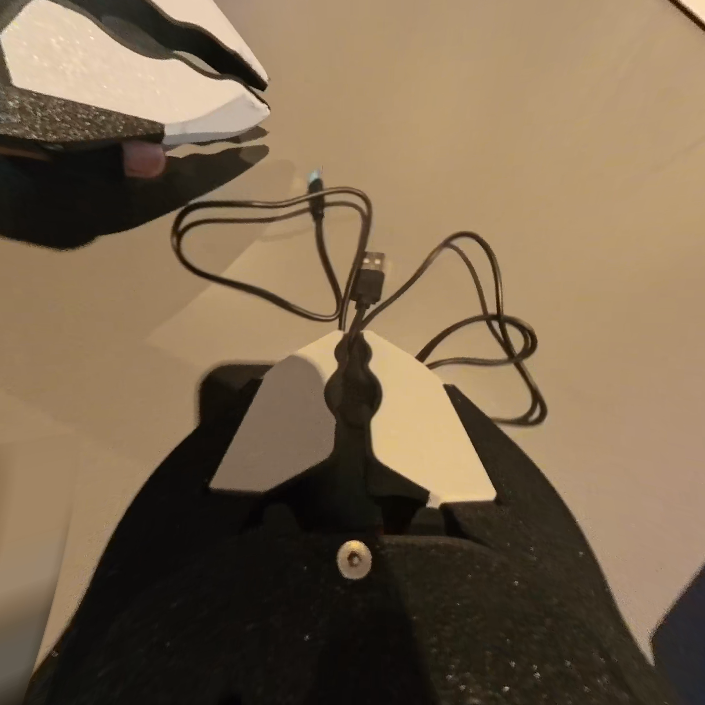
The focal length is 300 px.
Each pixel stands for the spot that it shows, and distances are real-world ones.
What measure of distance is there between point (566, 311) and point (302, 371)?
0.157 m

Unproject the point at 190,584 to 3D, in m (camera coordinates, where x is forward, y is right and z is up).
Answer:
(0.045, -0.025, -0.036)

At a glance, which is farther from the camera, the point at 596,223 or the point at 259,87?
the point at 596,223

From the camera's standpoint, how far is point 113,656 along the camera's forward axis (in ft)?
0.127

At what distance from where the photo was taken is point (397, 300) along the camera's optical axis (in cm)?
16.0

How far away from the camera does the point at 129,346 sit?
5.55 inches

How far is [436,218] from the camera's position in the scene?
17.4cm

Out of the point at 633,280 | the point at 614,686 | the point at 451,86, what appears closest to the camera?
the point at 614,686

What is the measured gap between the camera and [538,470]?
67mm

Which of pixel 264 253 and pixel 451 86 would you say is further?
pixel 451 86

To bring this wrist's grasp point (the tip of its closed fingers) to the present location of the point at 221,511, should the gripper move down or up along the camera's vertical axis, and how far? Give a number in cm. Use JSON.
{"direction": "down", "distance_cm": 4.2}

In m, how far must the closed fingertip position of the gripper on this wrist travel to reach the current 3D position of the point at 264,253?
0.065

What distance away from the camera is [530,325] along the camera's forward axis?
0.163 meters

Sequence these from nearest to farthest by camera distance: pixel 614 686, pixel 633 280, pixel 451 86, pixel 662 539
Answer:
pixel 614 686
pixel 662 539
pixel 633 280
pixel 451 86

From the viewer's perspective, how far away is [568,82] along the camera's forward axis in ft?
0.683

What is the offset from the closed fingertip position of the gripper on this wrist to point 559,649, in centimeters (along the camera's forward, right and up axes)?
(-10.3, 2.8, -5.1)

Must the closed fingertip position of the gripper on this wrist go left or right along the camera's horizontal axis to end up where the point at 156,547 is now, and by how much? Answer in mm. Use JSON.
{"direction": "left", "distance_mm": 35}

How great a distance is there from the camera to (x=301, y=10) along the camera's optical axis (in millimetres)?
201

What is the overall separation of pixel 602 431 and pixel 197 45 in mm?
259

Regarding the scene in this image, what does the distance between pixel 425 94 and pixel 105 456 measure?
27.3 cm

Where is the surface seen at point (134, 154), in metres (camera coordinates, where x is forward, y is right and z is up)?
(0.126, -0.093, 0.084)

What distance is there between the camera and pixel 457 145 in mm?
187

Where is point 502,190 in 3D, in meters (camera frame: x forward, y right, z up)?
(0.182, 0.093, 0.100)

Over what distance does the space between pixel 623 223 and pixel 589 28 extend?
0.169 m

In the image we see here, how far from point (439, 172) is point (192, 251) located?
0.151 metres

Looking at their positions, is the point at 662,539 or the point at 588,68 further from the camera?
the point at 588,68

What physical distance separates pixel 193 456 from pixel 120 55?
141 mm
